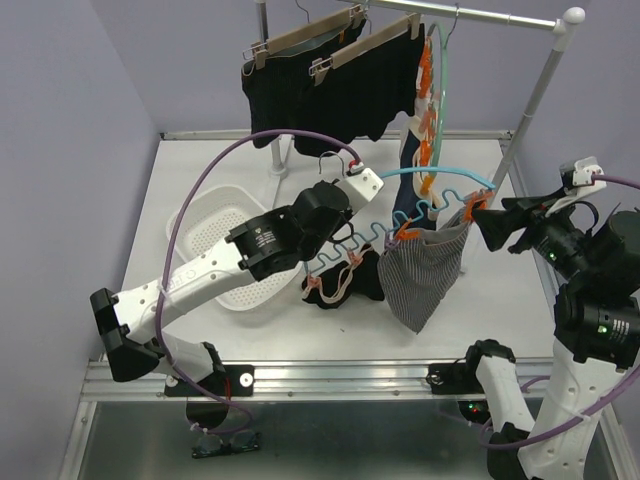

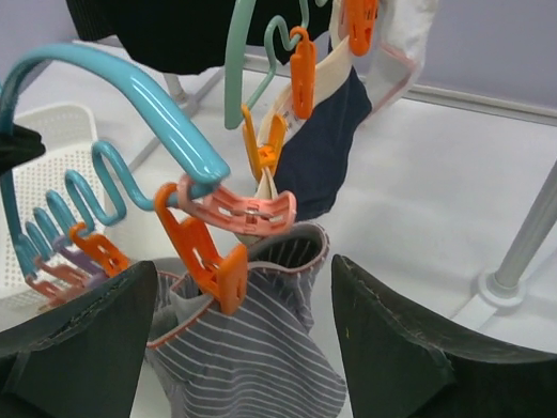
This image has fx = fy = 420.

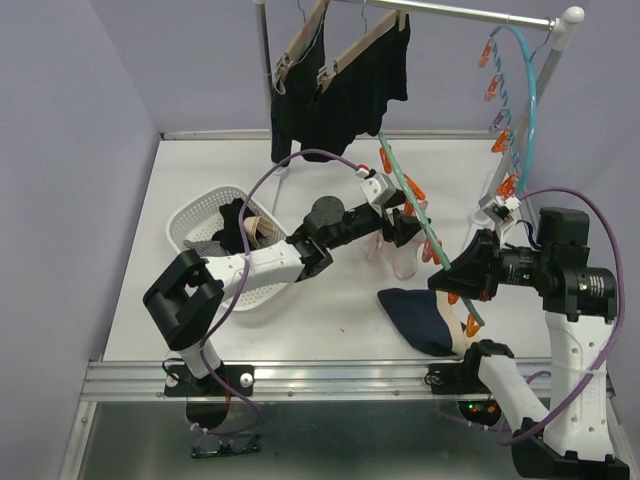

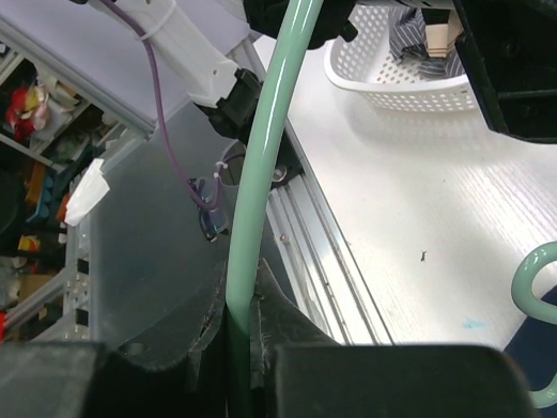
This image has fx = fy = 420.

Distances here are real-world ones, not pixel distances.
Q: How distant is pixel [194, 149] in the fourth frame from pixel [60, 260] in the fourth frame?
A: Around 162.4 cm.
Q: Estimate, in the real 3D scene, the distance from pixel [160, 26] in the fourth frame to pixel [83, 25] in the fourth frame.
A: Around 37.2 cm.
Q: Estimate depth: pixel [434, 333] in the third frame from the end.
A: Around 8.2 cm.
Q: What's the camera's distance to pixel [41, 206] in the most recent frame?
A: Around 225.0 cm.
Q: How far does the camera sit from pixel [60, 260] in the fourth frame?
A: Around 207.0 cm.
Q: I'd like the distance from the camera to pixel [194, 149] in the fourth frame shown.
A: Around 79.9 cm.
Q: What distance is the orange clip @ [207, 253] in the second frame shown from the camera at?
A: Around 14.8 cm.
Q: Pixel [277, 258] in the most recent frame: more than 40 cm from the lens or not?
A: Yes.
